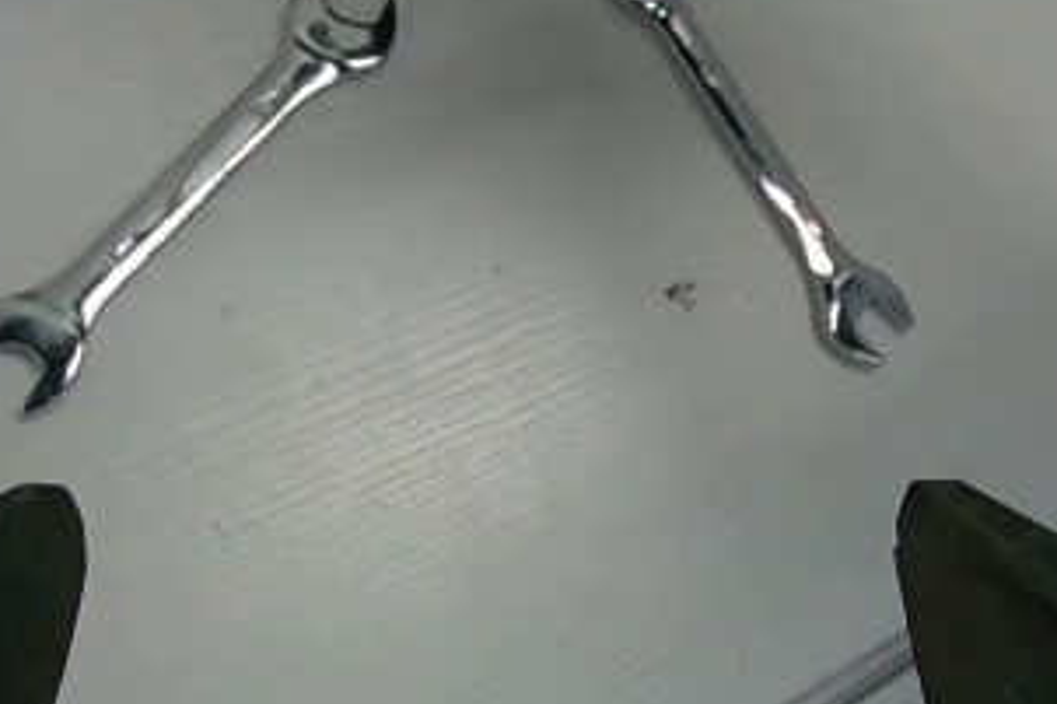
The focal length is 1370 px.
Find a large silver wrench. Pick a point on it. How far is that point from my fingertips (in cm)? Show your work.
Where the fingertips would meet: at (483, 509), depth ≈ 14.9 cm
Large silver wrench: at (330, 43), depth ≈ 38.7 cm
Forward = object depth − fingertip depth = 38.7 − 14.9 = 23.8 cm
Right of the fingertips ≈ -5.3 cm
Down from the fingertips ≈ -10.5 cm
Straight-line distance = √(forward² + right² + down²) = √(23.8² + (-5.3)² + (-10.5)²) = 26.5 cm
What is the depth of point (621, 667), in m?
0.365
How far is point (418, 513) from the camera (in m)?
0.359
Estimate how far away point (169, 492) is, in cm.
34.2
